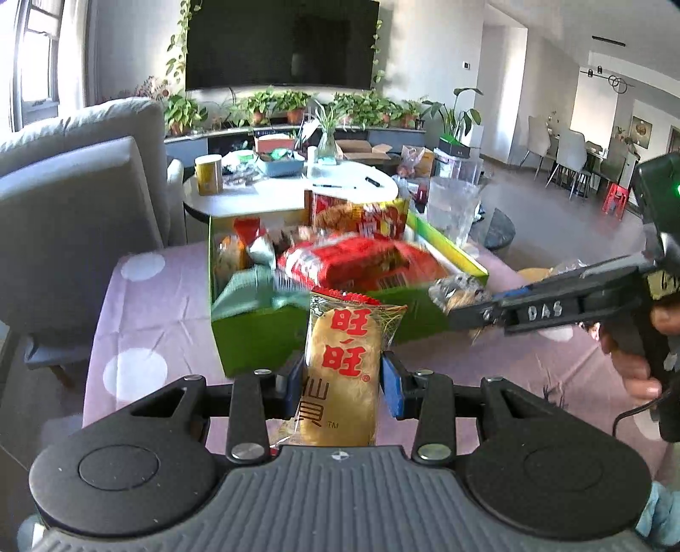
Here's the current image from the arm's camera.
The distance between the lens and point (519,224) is 2.15 m.
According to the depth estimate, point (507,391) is 0.08 m from the camera.
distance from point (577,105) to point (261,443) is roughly 5.98 m
